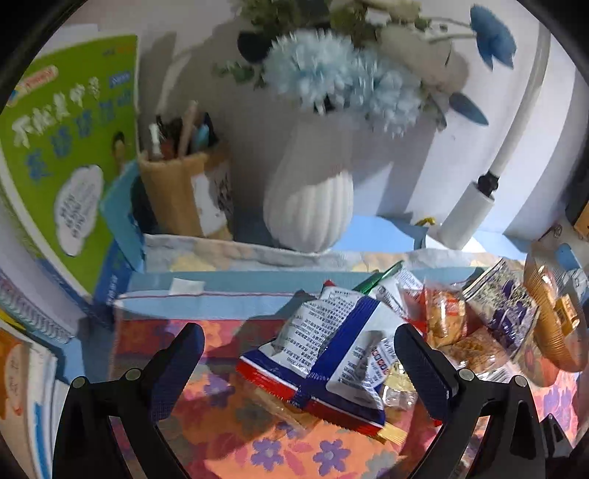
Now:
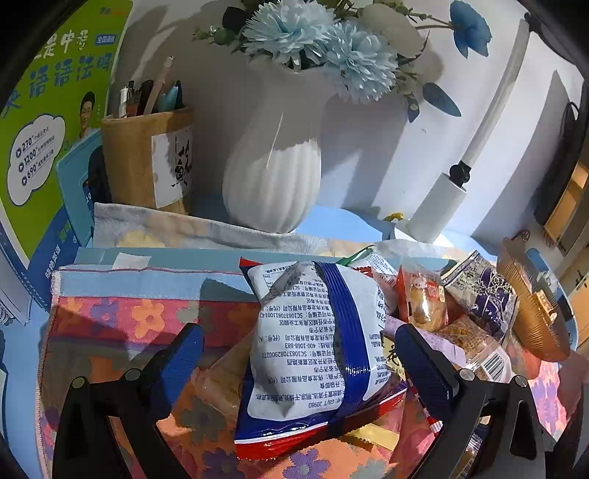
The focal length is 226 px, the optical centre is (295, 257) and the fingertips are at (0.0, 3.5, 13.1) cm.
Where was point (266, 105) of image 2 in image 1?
[297, 142]
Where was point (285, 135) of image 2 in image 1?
[317, 170]
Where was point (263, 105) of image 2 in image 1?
[293, 142]
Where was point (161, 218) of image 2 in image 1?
[209, 245]
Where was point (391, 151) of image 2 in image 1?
[422, 160]
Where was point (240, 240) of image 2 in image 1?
[282, 261]
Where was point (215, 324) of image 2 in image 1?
[263, 339]
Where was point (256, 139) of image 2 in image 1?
[291, 175]
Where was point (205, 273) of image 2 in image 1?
[254, 296]
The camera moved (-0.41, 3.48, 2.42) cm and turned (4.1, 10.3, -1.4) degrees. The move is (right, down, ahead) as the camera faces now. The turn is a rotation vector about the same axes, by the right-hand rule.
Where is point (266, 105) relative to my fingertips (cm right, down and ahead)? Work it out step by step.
Match in image 1: (297, 142)
Lens distortion: too large to triangulate
Estimated depth ≈ 14.1 cm
Right of the camera ≈ -2.2 cm
Down from the camera ≈ -11.5 cm
Offset = (right, down, depth) - fingertips = (-2.2, -11.5, 14.1) - (0.0, 3.5, 13.1) = (-2.2, -15.0, 1.0) cm
Would the fingertips close on that exact spot? no
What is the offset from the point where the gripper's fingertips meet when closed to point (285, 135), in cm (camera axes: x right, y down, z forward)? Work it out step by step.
Match in image 1: (317, 170)
Lens distortion: too large to triangulate
Estimated depth ≈ 15.3 cm
Right of the camera ≈ -0.8 cm
Down from the camera ≈ -9.3 cm
Offset = (right, down, depth) - fingertips = (-0.8, -9.3, 15.3) - (0.0, 3.5, 13.1) = (-0.8, -12.8, 2.2) cm
Would the fingertips close on that exact spot? no
